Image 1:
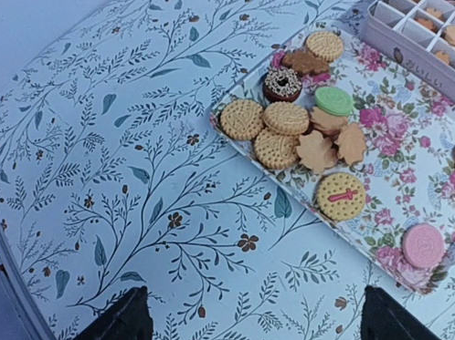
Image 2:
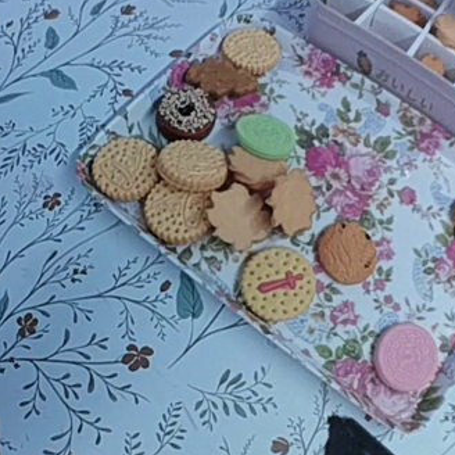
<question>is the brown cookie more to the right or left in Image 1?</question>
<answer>right</answer>
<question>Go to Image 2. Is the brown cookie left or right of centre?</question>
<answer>right</answer>
